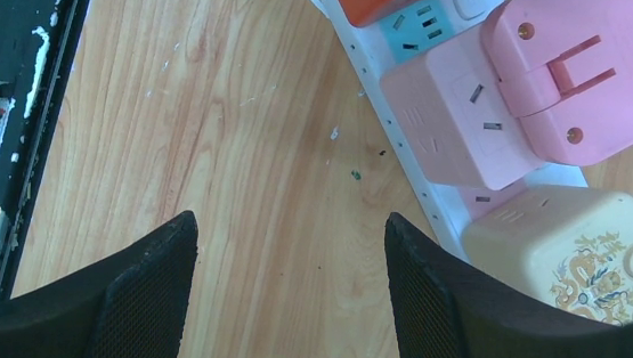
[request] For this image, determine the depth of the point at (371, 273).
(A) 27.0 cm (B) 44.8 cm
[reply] A
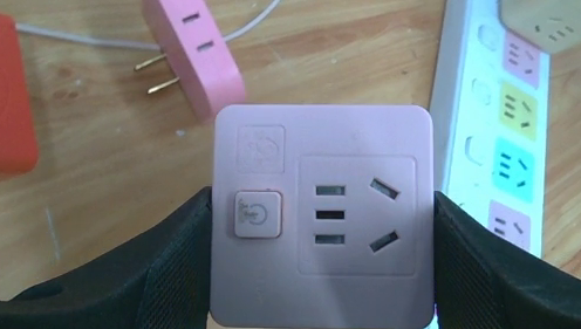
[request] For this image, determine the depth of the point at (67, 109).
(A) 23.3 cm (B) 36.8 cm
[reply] A
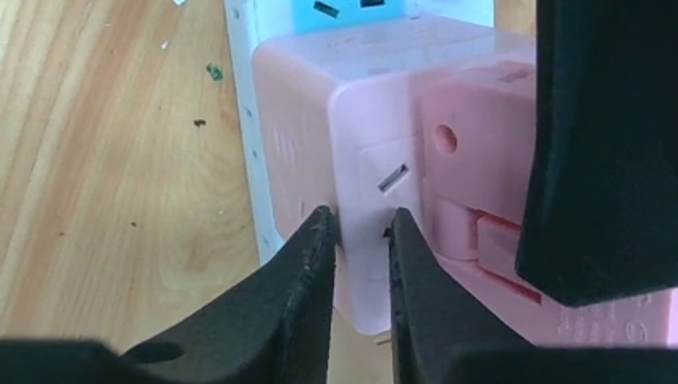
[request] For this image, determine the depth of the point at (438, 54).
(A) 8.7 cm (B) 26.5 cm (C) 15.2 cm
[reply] C
